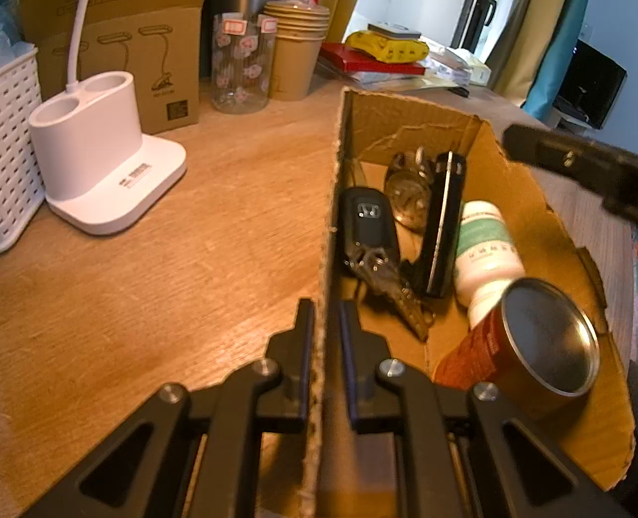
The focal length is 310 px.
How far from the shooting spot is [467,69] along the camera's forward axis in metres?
0.487

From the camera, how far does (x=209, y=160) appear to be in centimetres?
22.3

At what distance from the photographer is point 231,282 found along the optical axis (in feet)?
0.519

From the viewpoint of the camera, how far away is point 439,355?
14.5cm

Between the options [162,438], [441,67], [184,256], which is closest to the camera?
[162,438]

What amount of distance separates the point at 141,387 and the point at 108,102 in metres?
0.174

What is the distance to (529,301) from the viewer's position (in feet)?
0.316

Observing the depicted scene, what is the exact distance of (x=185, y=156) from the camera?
0.660 ft

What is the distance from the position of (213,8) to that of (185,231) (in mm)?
281

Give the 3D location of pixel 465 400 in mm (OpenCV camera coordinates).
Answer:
(40, 40, 70)

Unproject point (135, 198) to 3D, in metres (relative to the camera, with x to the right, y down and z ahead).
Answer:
(-0.117, -0.036, 0.166)

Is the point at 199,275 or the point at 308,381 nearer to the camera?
the point at 308,381

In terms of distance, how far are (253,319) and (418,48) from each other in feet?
1.617

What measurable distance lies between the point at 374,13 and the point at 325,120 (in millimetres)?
2436

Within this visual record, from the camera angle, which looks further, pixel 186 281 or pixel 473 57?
pixel 473 57

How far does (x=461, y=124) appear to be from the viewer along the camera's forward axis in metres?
0.210

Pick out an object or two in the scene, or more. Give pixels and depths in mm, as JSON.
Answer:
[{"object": "cardboard box", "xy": [430, 122], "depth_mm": 213}]

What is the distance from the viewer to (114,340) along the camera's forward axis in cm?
12.2
